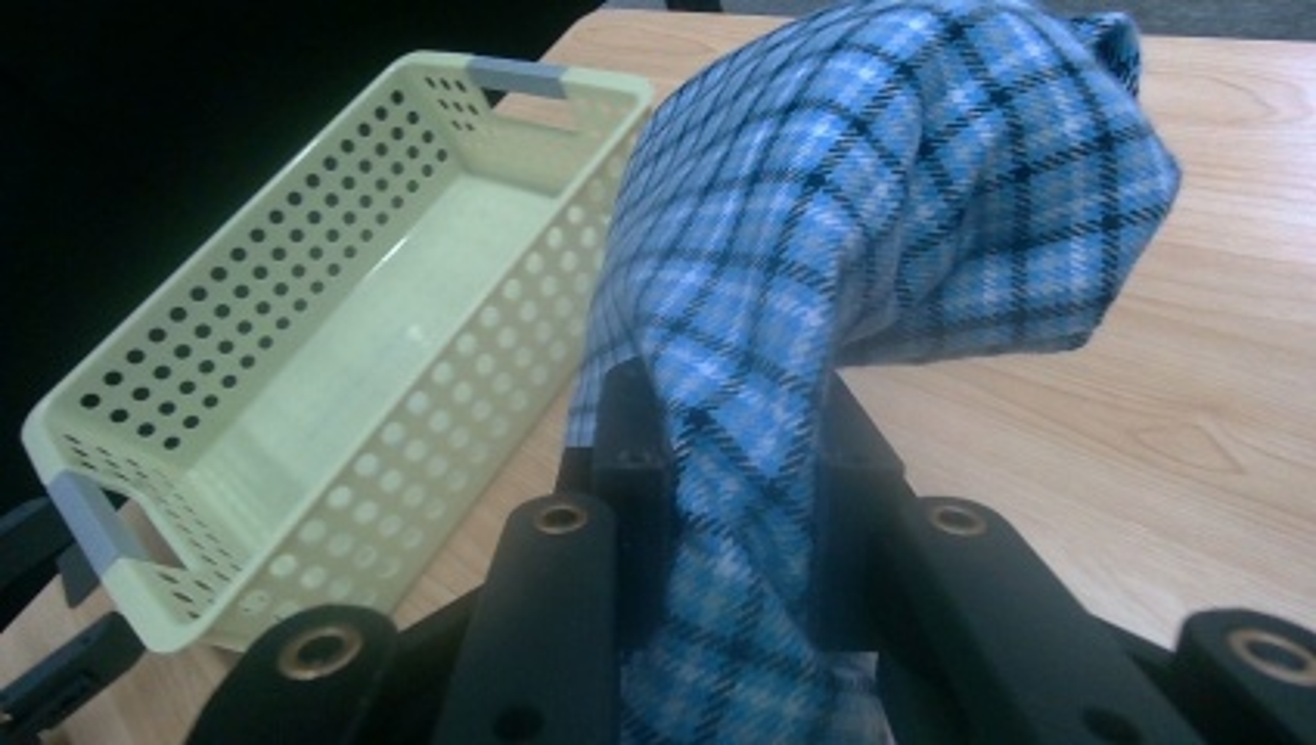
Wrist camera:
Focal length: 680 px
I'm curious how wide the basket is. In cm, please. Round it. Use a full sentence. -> The estimated width of the basket is 29 cm.
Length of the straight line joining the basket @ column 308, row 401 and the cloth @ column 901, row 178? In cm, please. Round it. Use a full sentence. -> Measured in 3D, the distance from the basket @ column 308, row 401 to the cloth @ column 901, row 178 is 39 cm.
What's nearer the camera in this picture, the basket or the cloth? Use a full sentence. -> Between the basket and the cloth, the one closer to the camera is the cloth.
